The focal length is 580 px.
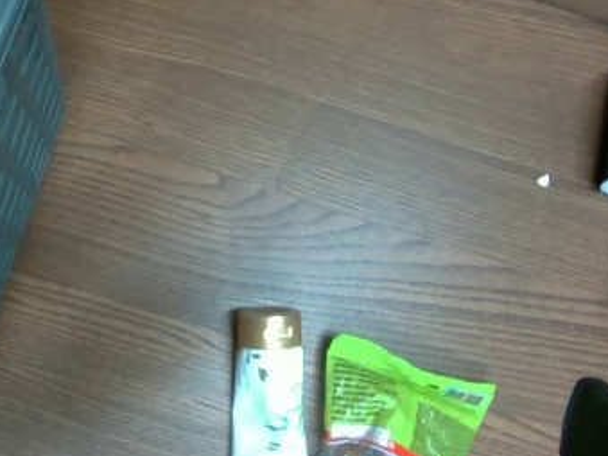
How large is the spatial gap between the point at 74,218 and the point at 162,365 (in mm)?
135

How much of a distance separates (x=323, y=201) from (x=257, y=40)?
5.96 inches

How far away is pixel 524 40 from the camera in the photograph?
55.7cm

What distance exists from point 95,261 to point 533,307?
37.1cm

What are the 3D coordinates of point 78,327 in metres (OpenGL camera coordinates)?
(-0.175, -0.077, -0.437)

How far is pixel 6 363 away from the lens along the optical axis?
0.422m

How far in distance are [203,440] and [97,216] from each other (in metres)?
0.193

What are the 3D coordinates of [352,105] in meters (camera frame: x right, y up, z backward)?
(0.041, 0.107, -0.510)

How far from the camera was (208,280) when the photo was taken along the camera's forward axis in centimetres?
46.5

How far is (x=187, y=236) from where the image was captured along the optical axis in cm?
46.5

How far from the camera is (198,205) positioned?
469 millimetres

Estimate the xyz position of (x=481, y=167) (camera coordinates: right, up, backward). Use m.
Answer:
(0.155, 0.054, -0.530)

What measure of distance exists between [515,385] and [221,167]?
307mm

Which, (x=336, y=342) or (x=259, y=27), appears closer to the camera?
(x=336, y=342)

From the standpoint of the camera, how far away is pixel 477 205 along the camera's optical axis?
525mm

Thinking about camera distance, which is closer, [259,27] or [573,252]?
[259,27]

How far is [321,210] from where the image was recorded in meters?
0.493

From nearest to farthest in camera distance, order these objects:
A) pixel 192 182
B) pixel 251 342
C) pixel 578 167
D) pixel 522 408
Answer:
pixel 251 342 < pixel 192 182 < pixel 522 408 < pixel 578 167

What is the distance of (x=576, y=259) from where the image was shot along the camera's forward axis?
0.540 metres

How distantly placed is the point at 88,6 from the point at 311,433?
394mm

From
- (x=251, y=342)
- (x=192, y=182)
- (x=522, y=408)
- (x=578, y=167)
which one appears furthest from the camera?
(x=578, y=167)

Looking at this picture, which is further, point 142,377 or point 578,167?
point 578,167

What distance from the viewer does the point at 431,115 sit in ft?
1.725
